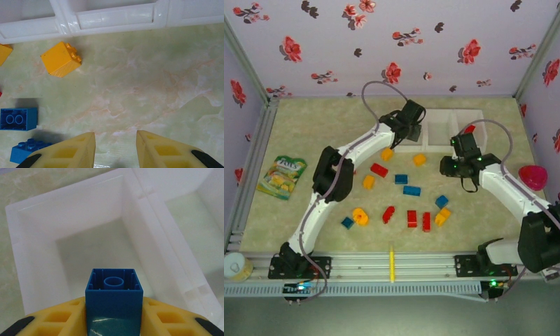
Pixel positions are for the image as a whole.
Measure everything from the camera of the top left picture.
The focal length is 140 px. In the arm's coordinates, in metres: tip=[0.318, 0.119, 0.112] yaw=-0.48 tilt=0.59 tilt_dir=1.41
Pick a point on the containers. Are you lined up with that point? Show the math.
Containers: at (112, 17)
Going straight down, the gripper lands at: (130, 118)
Gap right in the image ≈ -0.011 m
Gap up in the image ≈ 0.124 m
Image right, in the arm's axes = (cos(yaw), sin(yaw)) = (cos(-0.48), sin(-0.48)) = (0.887, -0.462)
Image up, in the arm's axes = (-sin(yaw), cos(yaw)) = (0.462, 0.887)
Move = gap right × image right + gap up × image up = -0.011 × (0.887, -0.462) + 0.124 × (0.462, 0.887) = (0.048, 0.115) m
Target = tip + move = (0.318, 0.119) + (0.048, 0.115) = (0.366, 0.234) m
Distance to move = √(0.048² + 0.115²) = 0.125 m
Lined up (within 0.02 m)? 0.125 ≥ 0.02, so no
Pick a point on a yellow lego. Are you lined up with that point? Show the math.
Yellow lego: at (60, 58)
Going straight down, the gripper lands at: (130, 118)
Gap right in the image ≈ -0.086 m
Gap up in the image ≈ 0.083 m
Image right, in the arm's axes = (cos(yaw), sin(yaw)) = (cos(-0.48), sin(-0.48)) = (0.887, -0.462)
Image up, in the arm's axes = (-sin(yaw), cos(yaw)) = (0.462, 0.887)
Move = gap right × image right + gap up × image up = -0.086 × (0.887, -0.462) + 0.083 × (0.462, 0.887) = (-0.038, 0.113) m
Target = tip + move = (0.318, 0.119) + (-0.038, 0.113) = (0.280, 0.232) m
Distance to move = √((-0.038)² + 0.113²) = 0.119 m
Lined up (within 0.02 m)? 0.119 ≥ 0.02, so no
